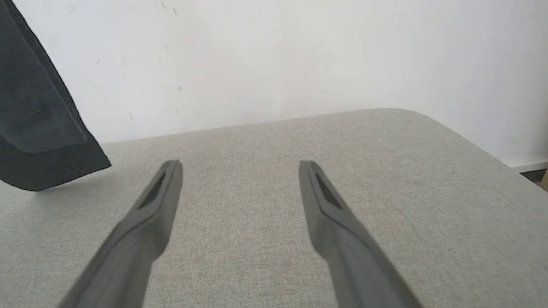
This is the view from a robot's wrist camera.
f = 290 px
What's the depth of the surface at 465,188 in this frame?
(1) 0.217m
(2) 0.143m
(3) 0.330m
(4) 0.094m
3
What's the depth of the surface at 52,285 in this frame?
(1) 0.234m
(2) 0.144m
1
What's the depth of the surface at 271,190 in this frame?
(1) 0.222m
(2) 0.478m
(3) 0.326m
3
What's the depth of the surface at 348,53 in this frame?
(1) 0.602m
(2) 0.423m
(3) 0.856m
1
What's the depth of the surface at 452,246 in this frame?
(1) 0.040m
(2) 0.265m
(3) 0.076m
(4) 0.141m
2
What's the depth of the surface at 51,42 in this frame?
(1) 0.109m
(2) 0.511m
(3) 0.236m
2
